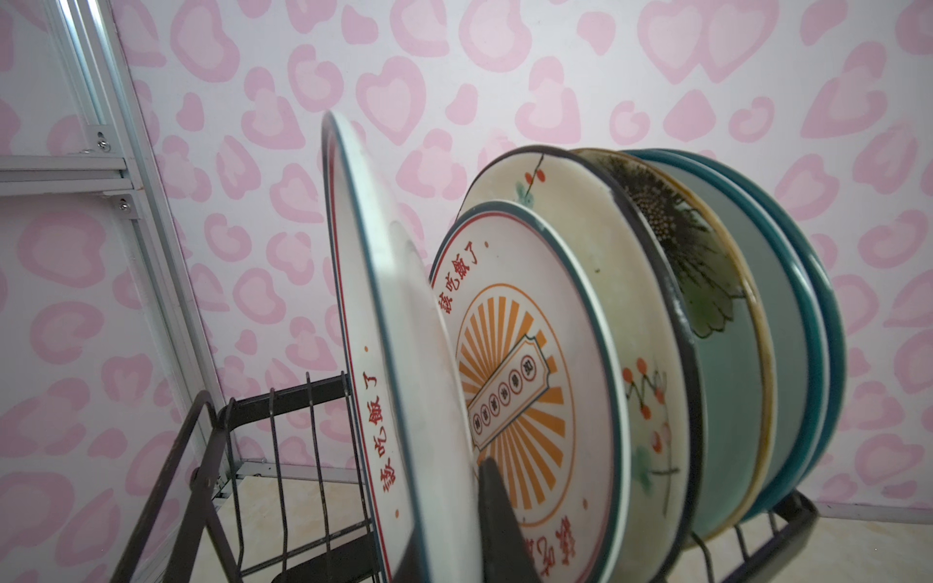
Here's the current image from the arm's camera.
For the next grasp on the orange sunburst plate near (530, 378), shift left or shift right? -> right
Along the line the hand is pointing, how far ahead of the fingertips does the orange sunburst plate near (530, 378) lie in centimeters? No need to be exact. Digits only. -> 5
